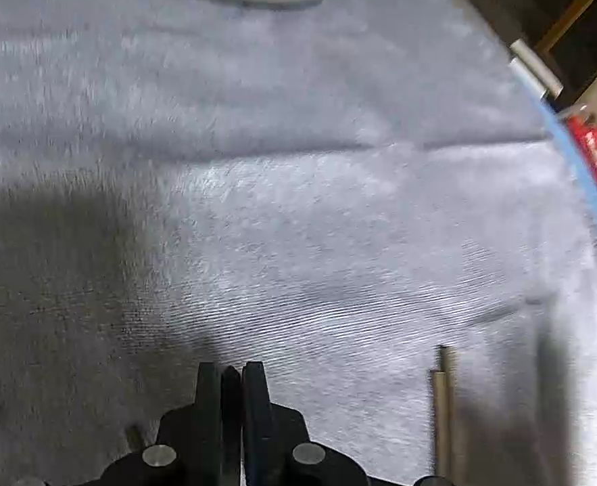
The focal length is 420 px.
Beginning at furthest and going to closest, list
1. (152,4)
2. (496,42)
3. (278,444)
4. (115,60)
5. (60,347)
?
(496,42) → (152,4) → (115,60) → (60,347) → (278,444)

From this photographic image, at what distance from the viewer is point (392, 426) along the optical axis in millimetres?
169

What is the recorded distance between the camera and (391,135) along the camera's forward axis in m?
0.246

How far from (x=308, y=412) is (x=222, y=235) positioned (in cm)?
8.2

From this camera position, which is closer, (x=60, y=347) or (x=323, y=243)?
(x=60, y=347)

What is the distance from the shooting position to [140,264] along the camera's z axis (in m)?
0.157

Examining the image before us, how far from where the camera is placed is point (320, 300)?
0.593 ft

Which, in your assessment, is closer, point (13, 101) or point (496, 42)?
point (13, 101)

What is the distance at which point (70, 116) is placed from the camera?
0.571 feet

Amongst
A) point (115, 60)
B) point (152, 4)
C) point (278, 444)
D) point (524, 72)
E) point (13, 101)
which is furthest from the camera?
point (524, 72)

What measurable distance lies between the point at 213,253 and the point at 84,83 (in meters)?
0.117

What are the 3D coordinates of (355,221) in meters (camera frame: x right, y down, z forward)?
(0.028, -0.011, 0.206)

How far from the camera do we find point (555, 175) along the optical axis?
32.1 cm

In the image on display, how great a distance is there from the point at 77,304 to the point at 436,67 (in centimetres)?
31.6

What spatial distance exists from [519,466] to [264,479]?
0.635 feet

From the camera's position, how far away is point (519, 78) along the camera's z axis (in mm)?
389

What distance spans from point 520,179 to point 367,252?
0.177 m

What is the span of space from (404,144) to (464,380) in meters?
0.140

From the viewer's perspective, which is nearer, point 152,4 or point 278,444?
point 278,444

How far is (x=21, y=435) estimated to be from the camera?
0.113 m

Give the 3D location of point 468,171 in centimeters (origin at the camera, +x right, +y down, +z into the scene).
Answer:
(11.7, -4.9, 26.3)

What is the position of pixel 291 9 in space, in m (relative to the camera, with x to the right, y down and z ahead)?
(0.002, -0.175, 0.277)

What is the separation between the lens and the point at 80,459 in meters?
0.118
